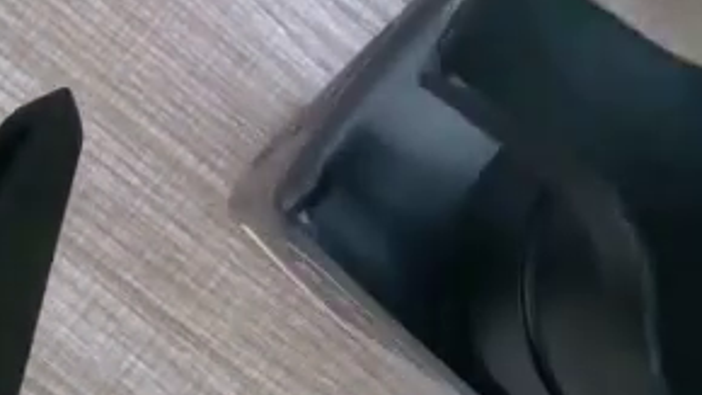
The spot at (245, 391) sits 178 millimeters from the camera.
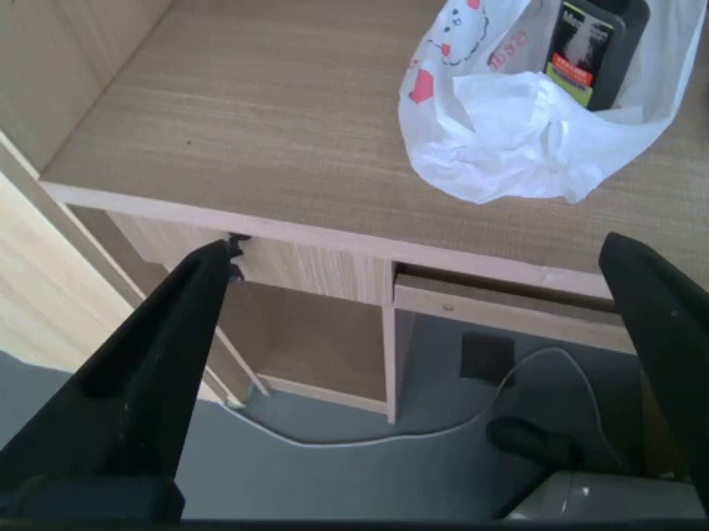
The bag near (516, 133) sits 268 millimeters from the camera.
